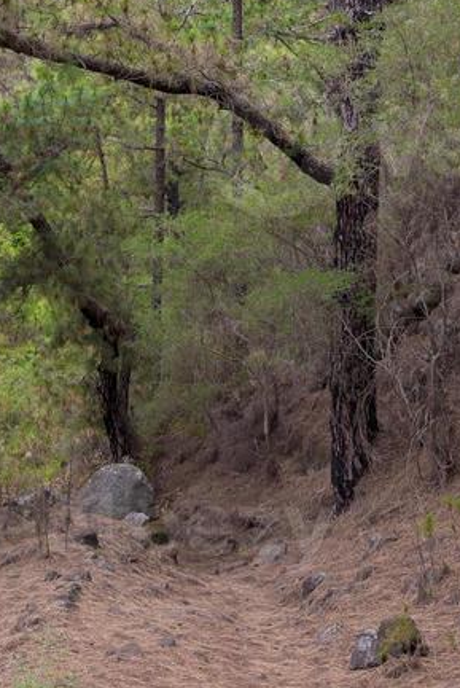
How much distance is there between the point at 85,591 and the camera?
816cm

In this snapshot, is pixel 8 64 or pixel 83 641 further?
pixel 8 64

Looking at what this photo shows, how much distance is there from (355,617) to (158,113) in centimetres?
865

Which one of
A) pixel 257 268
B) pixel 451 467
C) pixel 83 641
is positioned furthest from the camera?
pixel 257 268

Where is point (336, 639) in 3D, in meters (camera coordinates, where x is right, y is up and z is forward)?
(0.62, -1.73, 7.35)

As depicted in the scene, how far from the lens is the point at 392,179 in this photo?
9006mm

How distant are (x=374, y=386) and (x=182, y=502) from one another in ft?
9.56

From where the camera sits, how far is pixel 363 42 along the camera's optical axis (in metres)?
8.82

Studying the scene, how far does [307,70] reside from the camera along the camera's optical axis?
34.3 feet

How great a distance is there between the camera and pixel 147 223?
1340cm

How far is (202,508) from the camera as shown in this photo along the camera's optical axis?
37.7ft

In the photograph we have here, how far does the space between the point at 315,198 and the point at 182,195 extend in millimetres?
4654

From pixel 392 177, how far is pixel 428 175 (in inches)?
14.7

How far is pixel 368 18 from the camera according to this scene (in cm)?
921

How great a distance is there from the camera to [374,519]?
30.7ft

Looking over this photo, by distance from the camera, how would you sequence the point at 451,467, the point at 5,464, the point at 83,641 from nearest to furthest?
the point at 83,641, the point at 451,467, the point at 5,464

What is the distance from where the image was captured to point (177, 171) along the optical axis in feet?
50.0

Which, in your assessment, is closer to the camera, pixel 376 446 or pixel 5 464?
pixel 376 446

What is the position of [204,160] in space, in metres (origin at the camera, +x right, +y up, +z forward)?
(-0.31, 2.25, 14.21)

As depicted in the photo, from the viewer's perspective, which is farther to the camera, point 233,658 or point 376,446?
point 376,446

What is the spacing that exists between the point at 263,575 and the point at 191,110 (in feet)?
21.8

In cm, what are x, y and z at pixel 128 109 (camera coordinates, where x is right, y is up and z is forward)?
(-131, 303, 1485)

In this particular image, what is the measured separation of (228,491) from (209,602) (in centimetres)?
351
